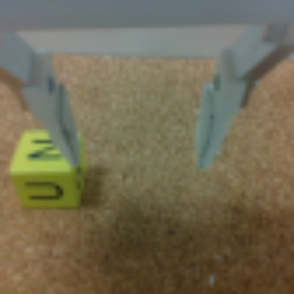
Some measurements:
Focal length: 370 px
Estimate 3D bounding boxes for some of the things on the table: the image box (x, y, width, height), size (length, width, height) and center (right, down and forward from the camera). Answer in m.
yellow letter cube: [10, 130, 78, 76], [0.054, 0.050, 0.035], [-0.067, 0.009, 0.234] m

